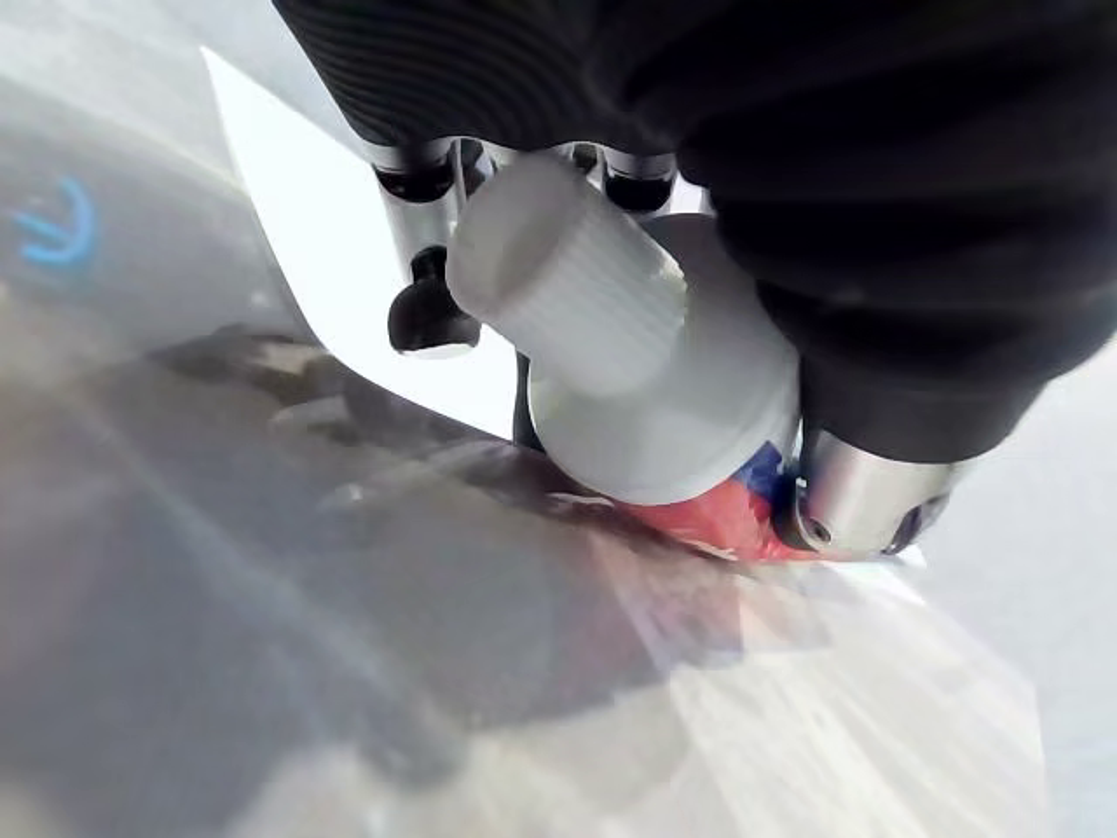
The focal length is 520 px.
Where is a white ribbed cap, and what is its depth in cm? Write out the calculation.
Pixel: (548, 262)
Endpoints: (473, 197), (663, 367)
Size in the image = √((663 - 473)² + (367 - 197)²) = 255 px
Physical size ≈ 2.5 cm
Distance from the camera = focal length · physical size / size in the image = 520 · 2.5 / 255 = 5.1 cm
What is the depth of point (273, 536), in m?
0.113
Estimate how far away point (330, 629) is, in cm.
10.7
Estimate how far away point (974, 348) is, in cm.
6.5
